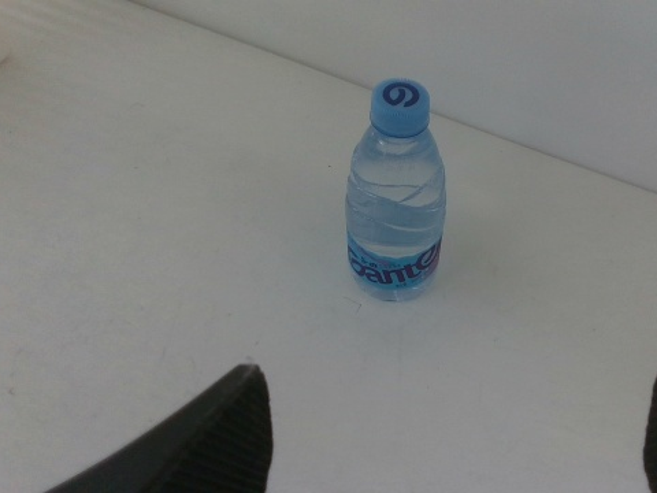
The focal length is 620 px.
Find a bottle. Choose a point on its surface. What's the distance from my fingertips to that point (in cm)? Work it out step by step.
Where the fingertips would meet: pixel (454, 416), depth: about 11.9 cm
Bottle: pixel (396, 193), depth: about 36.1 cm
Ahead = object depth - fingertip depth = 36.1 - 11.9 = 24.2 cm
Right of the fingertips: about -1.9 cm
Down from the fingertips: about -6.5 cm
Straight-line distance = sqrt(ahead^2 + right^2 + down^2) = sqrt(24.2^2 + (-1.9)^2 + (-6.5)^2) = 25.1 cm
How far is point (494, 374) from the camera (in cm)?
41.9
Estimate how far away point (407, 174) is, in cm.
35.4
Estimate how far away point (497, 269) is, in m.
0.474
